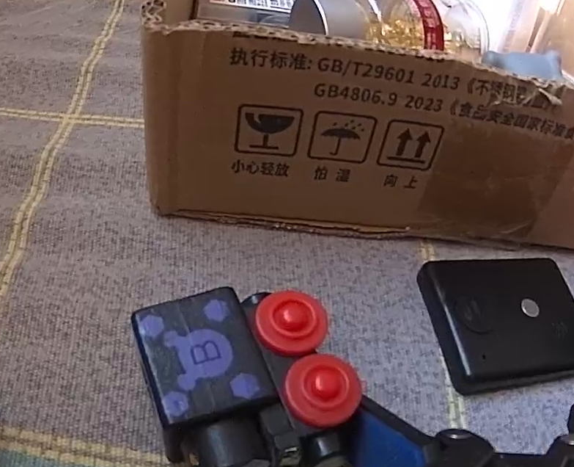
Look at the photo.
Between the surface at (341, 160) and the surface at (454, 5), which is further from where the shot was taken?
The surface at (454, 5)
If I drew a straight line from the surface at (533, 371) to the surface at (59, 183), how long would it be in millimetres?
190 millimeters
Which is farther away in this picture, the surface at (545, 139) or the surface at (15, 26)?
The surface at (15, 26)
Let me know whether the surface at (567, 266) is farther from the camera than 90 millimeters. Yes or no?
Yes
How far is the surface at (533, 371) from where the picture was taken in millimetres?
173 millimeters
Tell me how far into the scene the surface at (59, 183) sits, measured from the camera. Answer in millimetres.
200 millimeters
